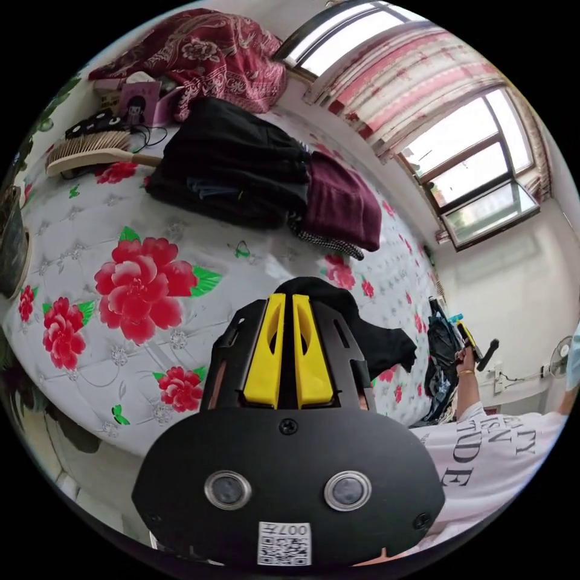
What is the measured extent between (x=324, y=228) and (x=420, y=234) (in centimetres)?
251.4

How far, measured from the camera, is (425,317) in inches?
45.10

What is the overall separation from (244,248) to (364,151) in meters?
1.804

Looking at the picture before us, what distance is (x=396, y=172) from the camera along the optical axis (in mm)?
1383

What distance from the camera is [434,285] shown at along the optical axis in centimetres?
179.9

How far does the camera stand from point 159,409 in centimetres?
20.9

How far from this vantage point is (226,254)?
15.32 inches

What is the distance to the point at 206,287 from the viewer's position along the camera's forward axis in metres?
0.340

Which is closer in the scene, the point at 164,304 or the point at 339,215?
the point at 164,304

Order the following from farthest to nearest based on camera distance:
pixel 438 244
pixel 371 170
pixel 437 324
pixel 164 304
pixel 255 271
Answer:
pixel 438 244
pixel 371 170
pixel 437 324
pixel 255 271
pixel 164 304

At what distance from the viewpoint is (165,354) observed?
25.6cm

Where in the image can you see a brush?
(90, 151)

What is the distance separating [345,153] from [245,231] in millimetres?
1704

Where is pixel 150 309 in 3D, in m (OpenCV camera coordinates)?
(-0.277, 0.031, 0.262)

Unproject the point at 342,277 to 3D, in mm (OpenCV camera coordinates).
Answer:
(185, -60, 617)

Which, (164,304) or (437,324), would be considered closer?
(164,304)

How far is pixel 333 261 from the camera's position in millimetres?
619

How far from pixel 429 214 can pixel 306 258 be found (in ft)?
7.733

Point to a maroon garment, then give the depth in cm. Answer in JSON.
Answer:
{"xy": [344, 205], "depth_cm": 46.8}

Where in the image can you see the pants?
[386,347]
